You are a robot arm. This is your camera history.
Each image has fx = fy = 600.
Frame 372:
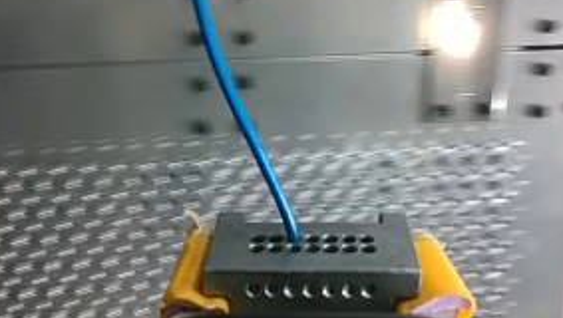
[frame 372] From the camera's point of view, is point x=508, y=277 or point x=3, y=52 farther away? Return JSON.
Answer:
{"answer": "point x=508, y=277"}
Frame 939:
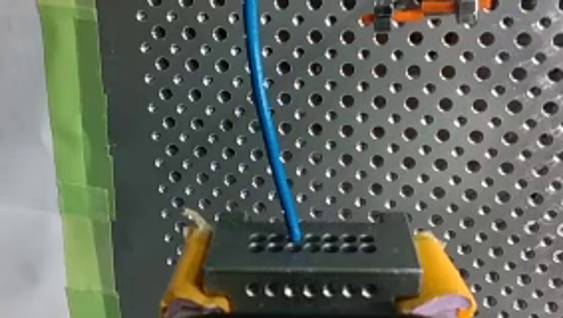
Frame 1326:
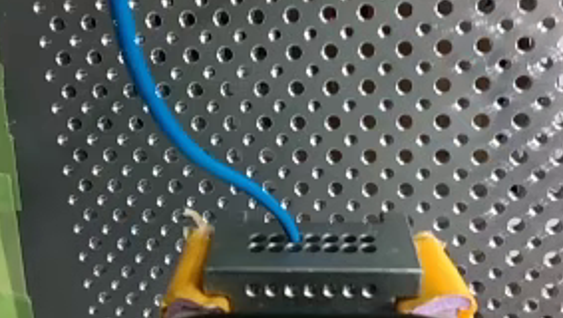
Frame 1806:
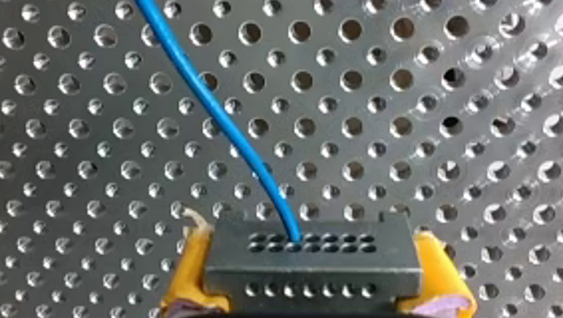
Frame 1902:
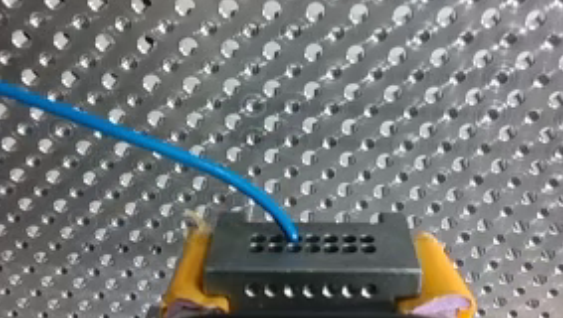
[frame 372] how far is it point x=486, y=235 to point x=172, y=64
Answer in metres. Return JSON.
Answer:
{"answer_m": 0.265}
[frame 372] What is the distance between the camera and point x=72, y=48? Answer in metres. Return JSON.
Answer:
{"answer_m": 0.400}
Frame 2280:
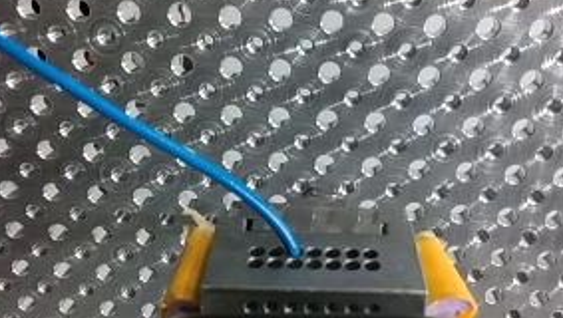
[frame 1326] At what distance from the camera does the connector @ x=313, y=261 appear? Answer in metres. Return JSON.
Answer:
{"answer_m": 0.112}
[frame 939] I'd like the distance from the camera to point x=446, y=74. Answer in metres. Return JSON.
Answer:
{"answer_m": 0.358}
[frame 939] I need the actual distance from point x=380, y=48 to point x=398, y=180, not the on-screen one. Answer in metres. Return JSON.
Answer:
{"answer_m": 0.087}
